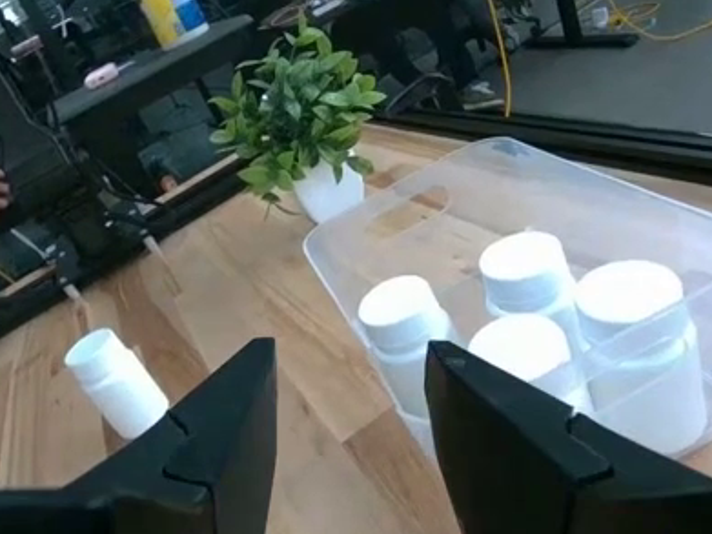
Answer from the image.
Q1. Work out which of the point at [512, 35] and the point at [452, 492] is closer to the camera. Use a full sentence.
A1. Depth-wise, of the point at [512, 35] and the point at [452, 492], the nearer is the point at [452, 492].

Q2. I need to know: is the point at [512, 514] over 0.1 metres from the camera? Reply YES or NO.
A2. NO

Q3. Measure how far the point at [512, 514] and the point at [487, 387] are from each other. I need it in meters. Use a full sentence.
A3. From the point at [512, 514] to the point at [487, 387] it is 0.017 metres.

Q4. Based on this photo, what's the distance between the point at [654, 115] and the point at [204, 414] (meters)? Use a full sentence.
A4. A string stretched from the point at [654, 115] to the point at [204, 414] would measure 2.685 metres.

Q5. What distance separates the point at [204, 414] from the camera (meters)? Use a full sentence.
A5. Seen from the camera, the point at [204, 414] lies at a depth of 0.073 metres.

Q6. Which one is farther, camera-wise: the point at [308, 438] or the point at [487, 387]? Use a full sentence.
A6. Of the point at [308, 438] and the point at [487, 387], the one sitting further away is the point at [308, 438].

